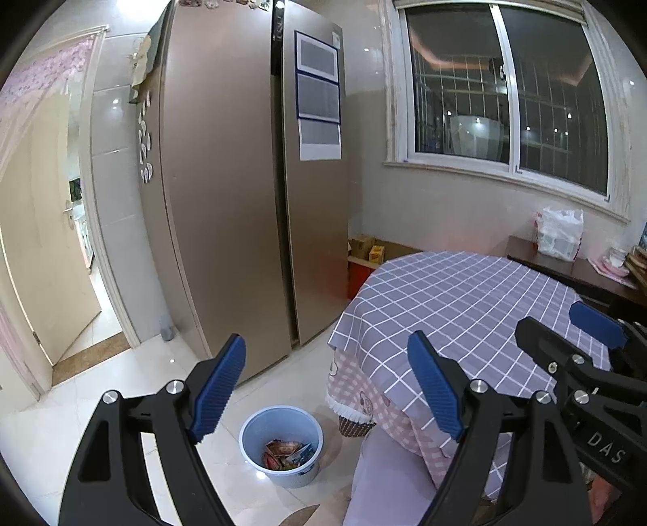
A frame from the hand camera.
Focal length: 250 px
real distance the trash at pixel column 288, row 454 to the tall gold fridge at pixel column 227, row 194: 0.910 meters
more remote of the light blue bin at pixel column 259, row 429 and the tall gold fridge at pixel column 227, row 194: the tall gold fridge
the trash at pixel column 288, row 454 distance from lens: 0.673 meters
camera range to the spot at column 415, row 162: 1.328 meters
depth at the spot at column 503, row 252: 1.132 meters
